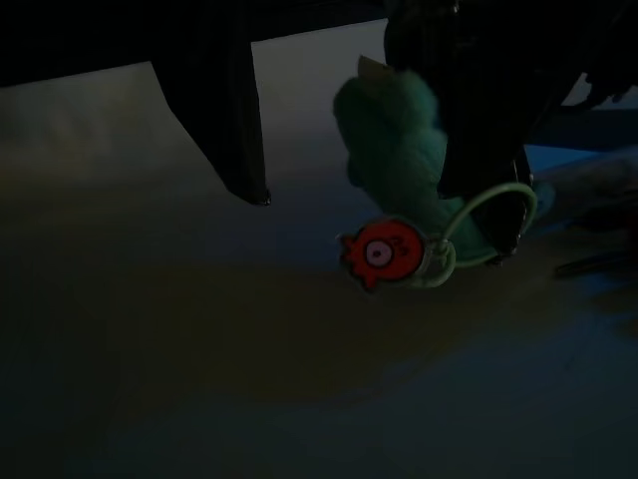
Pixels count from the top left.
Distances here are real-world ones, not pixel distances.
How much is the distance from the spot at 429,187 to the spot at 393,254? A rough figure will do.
3 cm
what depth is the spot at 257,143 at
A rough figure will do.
9 cm
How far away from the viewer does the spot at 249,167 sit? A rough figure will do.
9 cm
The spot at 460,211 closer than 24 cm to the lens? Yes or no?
yes
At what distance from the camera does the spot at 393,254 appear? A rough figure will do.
14 cm
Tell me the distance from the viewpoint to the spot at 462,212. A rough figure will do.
14 cm
